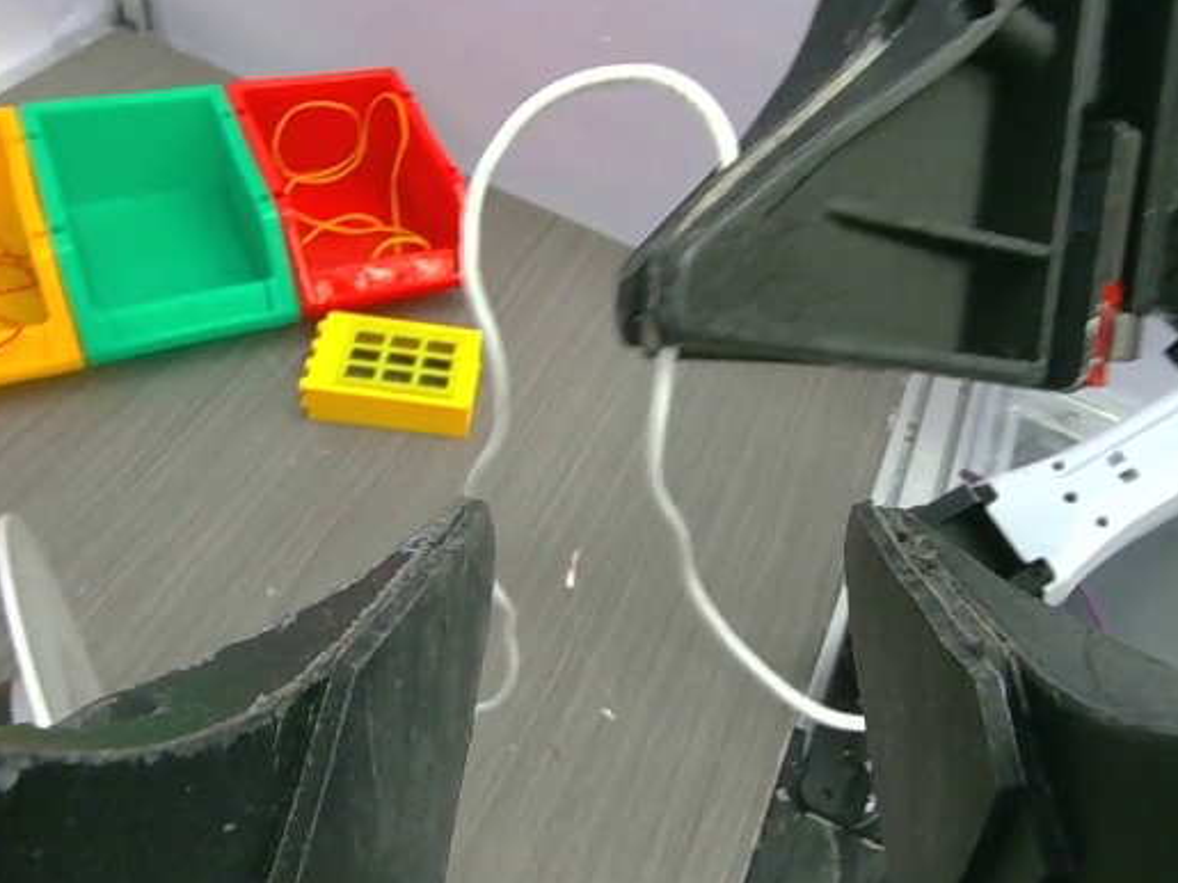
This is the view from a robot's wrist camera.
- Looking at the gripper camera image, is the yellow brick at (389, 378) wider than 41 millimeters?
= Yes.
- To get the yellow brick at (389, 378) to the horizontal middle of the wrist-camera image, which way does it need to be moved sideways?
= right
